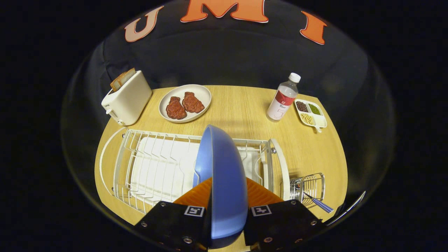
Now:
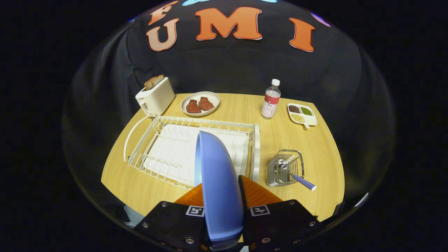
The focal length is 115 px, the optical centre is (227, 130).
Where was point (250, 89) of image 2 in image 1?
[249, 80]
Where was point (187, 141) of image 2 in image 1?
[175, 163]
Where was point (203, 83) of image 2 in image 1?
[187, 74]
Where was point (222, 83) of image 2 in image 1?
[212, 72]
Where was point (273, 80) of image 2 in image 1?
[292, 75]
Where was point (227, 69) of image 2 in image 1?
[219, 55]
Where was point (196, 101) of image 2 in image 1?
[179, 99]
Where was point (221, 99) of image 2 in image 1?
[213, 95]
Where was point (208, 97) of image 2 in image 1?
[194, 93]
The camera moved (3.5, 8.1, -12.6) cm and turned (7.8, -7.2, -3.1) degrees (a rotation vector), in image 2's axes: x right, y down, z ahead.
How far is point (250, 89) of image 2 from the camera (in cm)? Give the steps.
In image 1: (249, 80)
Lens distortion: too large to triangulate
Depth ≈ 64.3 cm
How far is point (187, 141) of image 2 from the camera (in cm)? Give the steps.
In image 1: (175, 163)
Lens distortion: too large to triangulate
Depth ≈ 38.9 cm
